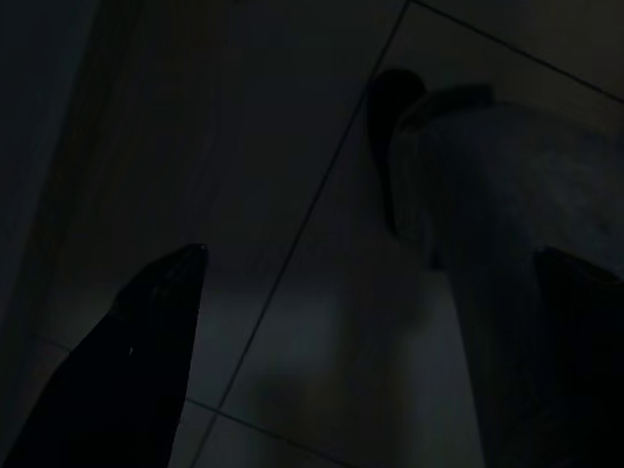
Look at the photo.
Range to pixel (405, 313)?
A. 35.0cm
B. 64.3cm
B.
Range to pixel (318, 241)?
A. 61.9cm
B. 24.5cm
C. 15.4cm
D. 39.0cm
A.
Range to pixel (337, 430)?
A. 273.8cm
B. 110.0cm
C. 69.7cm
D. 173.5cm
C.
